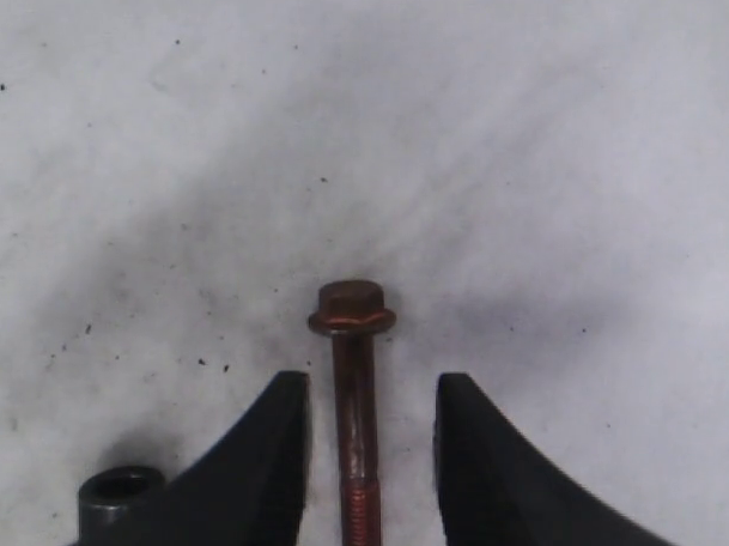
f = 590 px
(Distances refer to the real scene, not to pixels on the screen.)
Pixel <569, 334> and pixel <333, 436> sit about 2.6 inches from each other.
In camera coordinates, pixel <122, 374> has a depth of 5.2 inches.
Relative to the camera, pixel <552, 168> sits at a depth of 5.8 inches.
Pixel <229, 249> is at a depth of 5.3 inches.
Measured in 3D, the distance from pixel <593, 411> to pixel <644, 176> is 2.5 inches.
